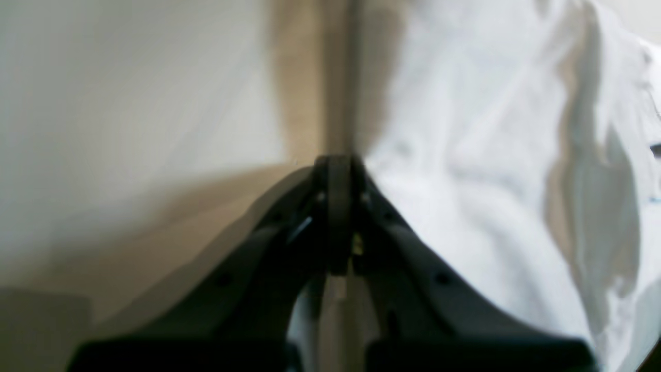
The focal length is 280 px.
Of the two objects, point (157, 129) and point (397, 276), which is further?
point (157, 129)

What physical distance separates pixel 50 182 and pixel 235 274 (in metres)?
0.083

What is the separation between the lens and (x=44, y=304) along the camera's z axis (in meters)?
0.094

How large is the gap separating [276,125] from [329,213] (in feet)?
0.160

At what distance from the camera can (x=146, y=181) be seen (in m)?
0.105

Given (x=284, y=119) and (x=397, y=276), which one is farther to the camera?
(x=284, y=119)

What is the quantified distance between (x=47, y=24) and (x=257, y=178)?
89mm

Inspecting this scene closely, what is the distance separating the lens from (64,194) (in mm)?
96

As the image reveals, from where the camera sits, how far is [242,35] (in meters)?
0.119

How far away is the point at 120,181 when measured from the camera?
4.01 inches

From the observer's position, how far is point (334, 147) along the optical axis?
5.14 inches

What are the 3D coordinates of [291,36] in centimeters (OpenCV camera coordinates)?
(-2.0, -6.9, 12.8)

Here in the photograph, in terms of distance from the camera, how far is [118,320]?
3.96 inches

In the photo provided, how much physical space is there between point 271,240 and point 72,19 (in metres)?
0.108

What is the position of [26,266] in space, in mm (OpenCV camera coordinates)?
(-104, 26, 92)

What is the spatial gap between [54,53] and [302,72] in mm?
89

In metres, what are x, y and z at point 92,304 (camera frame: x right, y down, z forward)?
(-0.087, 0.041, 0.098)

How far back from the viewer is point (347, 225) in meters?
0.102

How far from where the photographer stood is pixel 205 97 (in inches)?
4.47

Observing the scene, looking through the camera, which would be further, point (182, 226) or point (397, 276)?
point (182, 226)

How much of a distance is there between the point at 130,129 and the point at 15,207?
0.043 m
